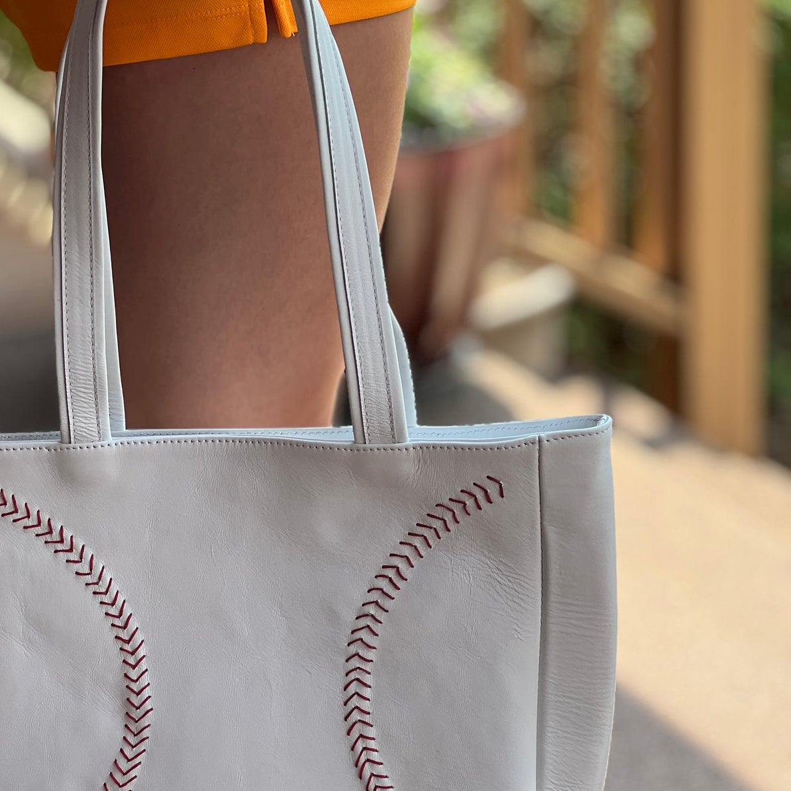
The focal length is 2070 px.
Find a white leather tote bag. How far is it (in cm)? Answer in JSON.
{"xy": [258, 613], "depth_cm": 93.3}
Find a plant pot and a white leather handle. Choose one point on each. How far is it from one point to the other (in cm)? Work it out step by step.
Plant pot: pixel (443, 230), depth ~ 231.6 cm
White leather handle: pixel (91, 229), depth ~ 92.6 cm
Offset across the image ~ 30.5 cm
Depth offset = 231.6 - 92.6 = 139.0 cm
Straight-line distance = sqrt(offset across the image**2 + depth offset**2) = sqrt(30.5**2 + 139.0**2) = 142.3 cm
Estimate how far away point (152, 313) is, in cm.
100.6
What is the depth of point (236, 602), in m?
0.933
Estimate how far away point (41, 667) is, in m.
0.944
